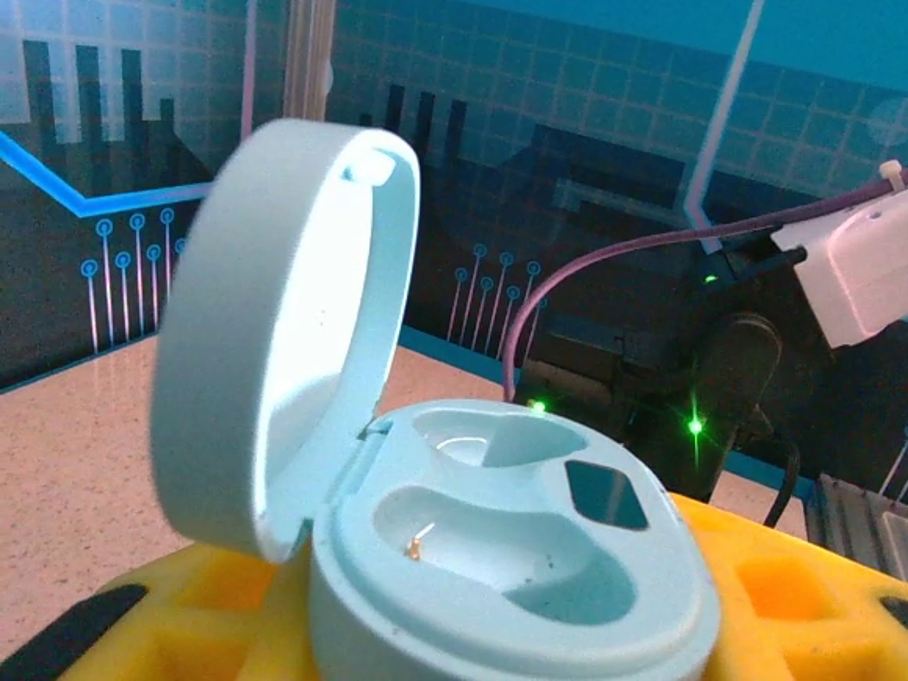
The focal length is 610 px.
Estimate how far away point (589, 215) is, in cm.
69.9
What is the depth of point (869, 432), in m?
0.644
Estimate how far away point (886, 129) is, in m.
0.568
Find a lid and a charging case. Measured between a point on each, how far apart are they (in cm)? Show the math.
Lid: pixel (241, 462), depth ≈ 4.7 cm
Charging case: pixel (495, 540), depth ≈ 6.2 cm
Difference in the image plane ≈ 2.3 cm
Depth difference = 6.2 - 4.7 = 1.5 cm
Distance = sqrt(difference in the image plane^2 + depth difference^2) = sqrt(2.3^2 + 1.5^2) = 2.7 cm
